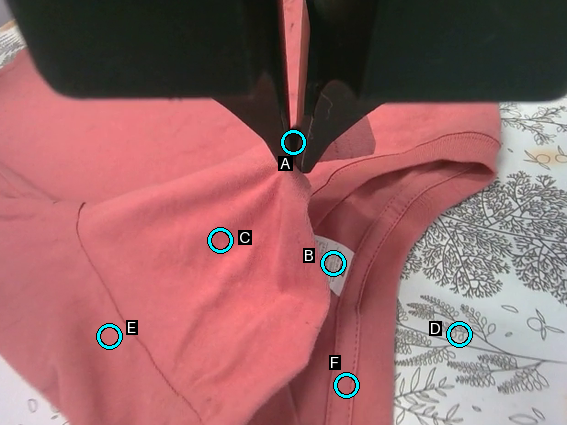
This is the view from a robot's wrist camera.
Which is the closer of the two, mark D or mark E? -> mark D
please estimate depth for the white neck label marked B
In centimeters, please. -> about 18.8 cm
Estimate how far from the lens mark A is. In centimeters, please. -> about 10.8 cm
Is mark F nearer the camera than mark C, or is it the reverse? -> mark F
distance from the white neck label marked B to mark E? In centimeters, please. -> about 13.1 cm
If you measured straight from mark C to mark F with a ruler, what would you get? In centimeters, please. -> about 9.9 cm
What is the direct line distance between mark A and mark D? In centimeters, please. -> about 11.9 cm
